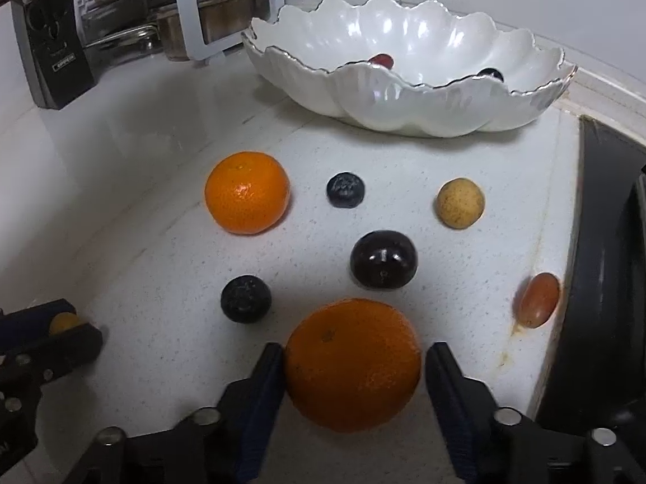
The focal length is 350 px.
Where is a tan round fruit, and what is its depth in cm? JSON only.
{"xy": [460, 204], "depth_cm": 17.0}
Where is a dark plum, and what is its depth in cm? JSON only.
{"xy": [383, 260], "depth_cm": 14.4}
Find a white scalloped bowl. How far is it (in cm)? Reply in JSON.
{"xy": [407, 108], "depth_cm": 18.4}
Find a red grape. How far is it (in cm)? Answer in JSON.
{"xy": [537, 299], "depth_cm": 13.9}
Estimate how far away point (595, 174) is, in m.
0.220
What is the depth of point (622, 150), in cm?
24.9
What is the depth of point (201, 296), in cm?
15.5
